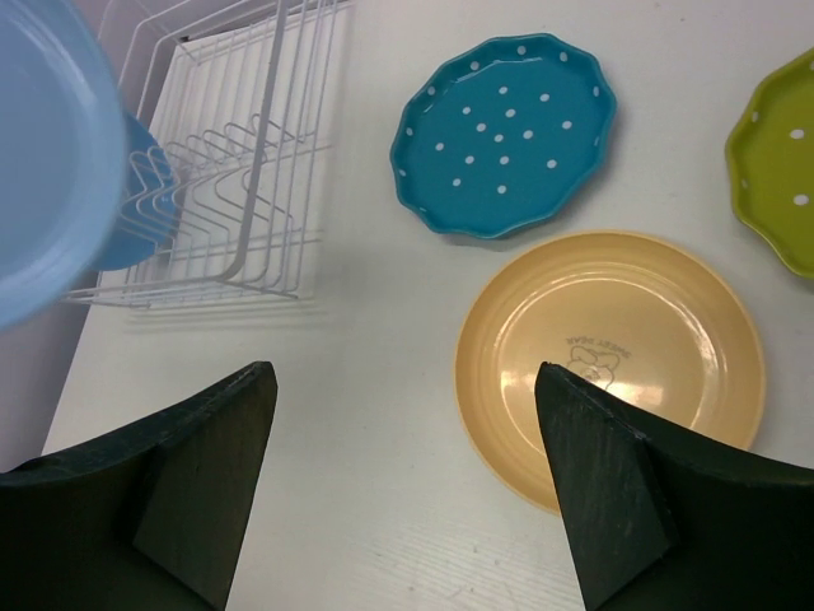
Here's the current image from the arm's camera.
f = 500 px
Which way is the lime green dotted plate at (x=770, y=145) from the fingertips, left or right, and how far? I need it in mm.
249 to the right

Pick whichever of the orange-yellow plate at (x=623, y=308) and the blue plate at (x=501, y=134) is closer to the fingertips.
orange-yellow plate

Approach-axis distance from fingertips to the lime green dotted plate at (x=770, y=145), please. I need it in mm. Leave out the unit.
223

